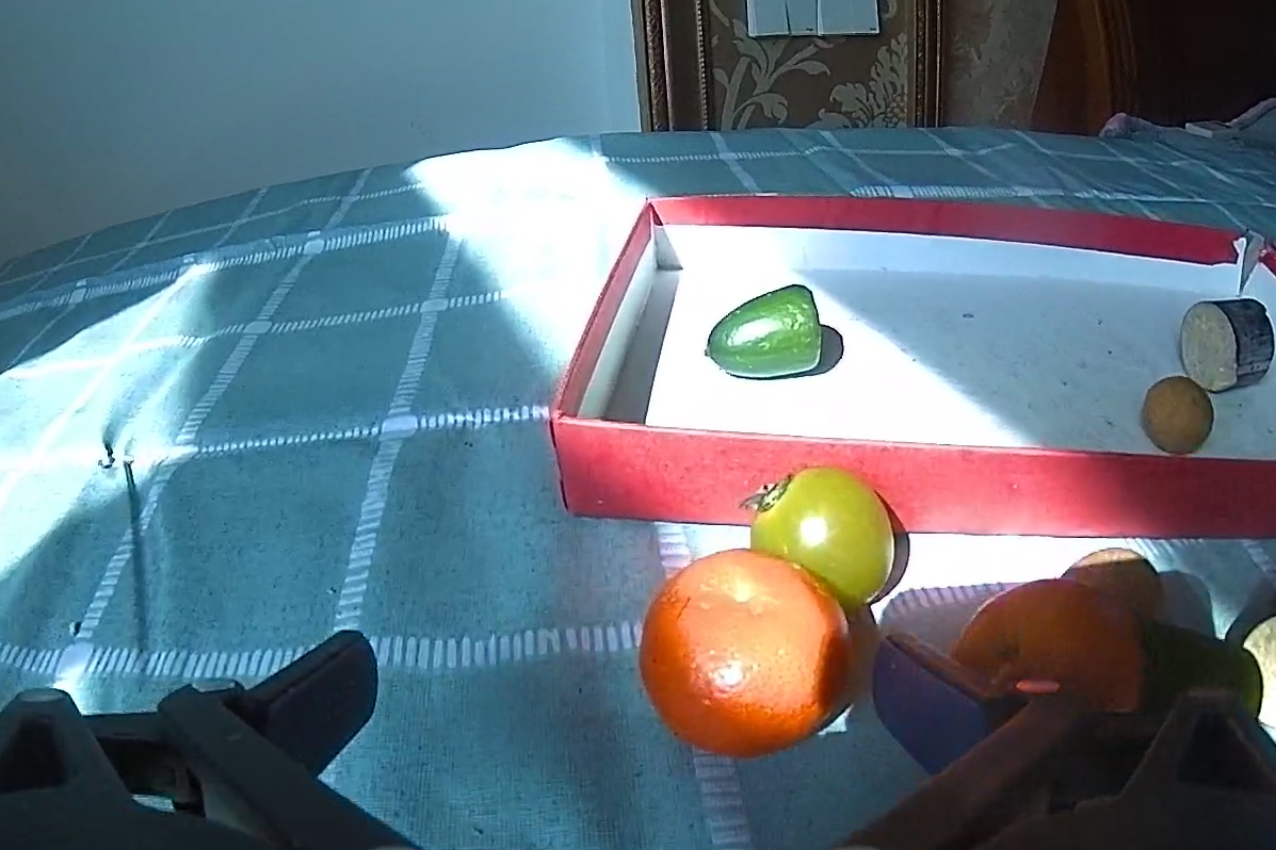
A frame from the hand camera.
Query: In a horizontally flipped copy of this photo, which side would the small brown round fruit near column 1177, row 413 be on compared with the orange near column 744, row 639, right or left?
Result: left
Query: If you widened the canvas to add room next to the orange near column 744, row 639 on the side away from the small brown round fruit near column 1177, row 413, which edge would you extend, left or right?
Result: left
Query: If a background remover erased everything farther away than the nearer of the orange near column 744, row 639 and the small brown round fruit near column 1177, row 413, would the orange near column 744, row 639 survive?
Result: yes
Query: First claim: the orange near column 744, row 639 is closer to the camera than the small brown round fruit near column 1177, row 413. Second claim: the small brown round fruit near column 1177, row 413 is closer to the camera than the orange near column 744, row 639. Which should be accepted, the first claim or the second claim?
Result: the first claim
